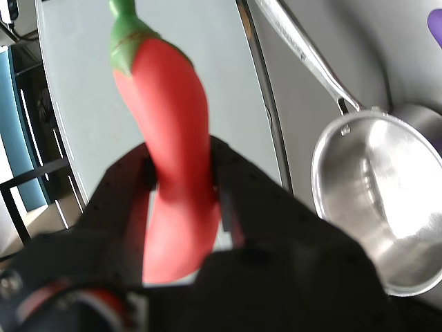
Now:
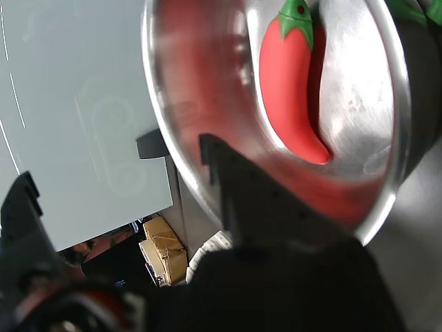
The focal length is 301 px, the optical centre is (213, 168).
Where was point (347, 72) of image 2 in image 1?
[430, 180]
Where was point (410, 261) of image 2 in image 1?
out of view
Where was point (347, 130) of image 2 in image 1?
[432, 213]
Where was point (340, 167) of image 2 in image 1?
[430, 236]
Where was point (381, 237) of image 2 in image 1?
out of view
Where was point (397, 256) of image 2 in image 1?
out of view
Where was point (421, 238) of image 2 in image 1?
out of view
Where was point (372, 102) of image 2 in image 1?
out of view
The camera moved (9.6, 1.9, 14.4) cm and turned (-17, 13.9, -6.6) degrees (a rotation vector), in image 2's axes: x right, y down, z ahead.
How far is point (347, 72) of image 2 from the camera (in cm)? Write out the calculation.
Same point in image 1: (430, 180)
Lens distortion: too large to triangulate
Depth ≈ 18.8 cm
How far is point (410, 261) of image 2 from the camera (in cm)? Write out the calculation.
Same point in image 1: out of view, so can't triangulate
Depth ≈ 18.4 cm
